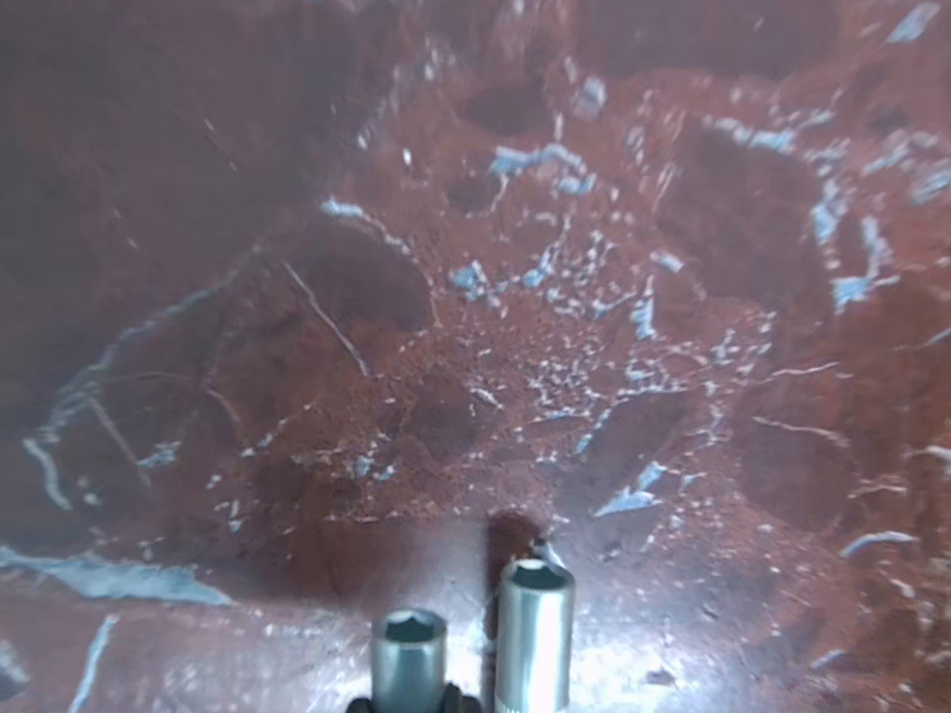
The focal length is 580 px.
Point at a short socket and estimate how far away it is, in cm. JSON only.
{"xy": [537, 585], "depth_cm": 11.3}
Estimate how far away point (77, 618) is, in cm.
11.7
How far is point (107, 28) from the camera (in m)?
0.103
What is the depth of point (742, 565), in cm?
13.0
